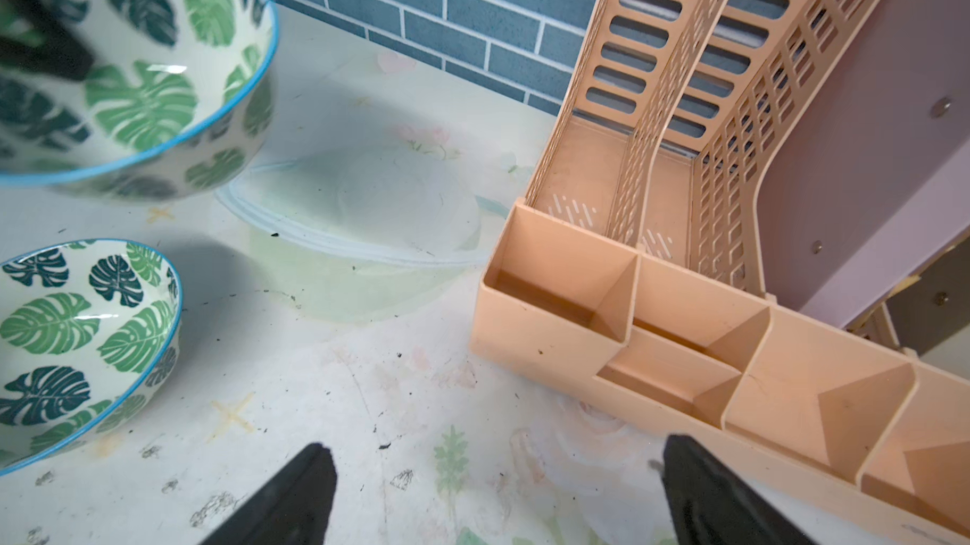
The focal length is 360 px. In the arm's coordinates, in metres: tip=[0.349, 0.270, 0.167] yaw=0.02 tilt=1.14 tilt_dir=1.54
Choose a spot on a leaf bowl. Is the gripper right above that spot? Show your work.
Leaf bowl: at (77, 309)
Where the gripper would land: (459, 509)
Offset right in the image ≈ -0.243 m
Offset up in the image ≈ 0.089 m
Image right, in the arm's axes = (cos(yaw), sin(yaw)) = (cos(0.02), sin(0.02)) = (1.000, 0.020)
Image up, in the arm's axes = (-sin(yaw), cos(yaw)) = (-0.020, 1.000)
Move = offset right · image right + offset up · image up = -0.243 · (1.000, 0.020) + 0.089 · (-0.020, 1.000) = (-0.245, 0.084) m
New position = tip + move = (0.349, 0.270) + (-0.245, 0.084) = (0.104, 0.354) m
Length of the move = √((-0.245)² + 0.084²) = 0.259 m
Lined up (within 0.02 m)? 0.259 ≥ 0.02, so no
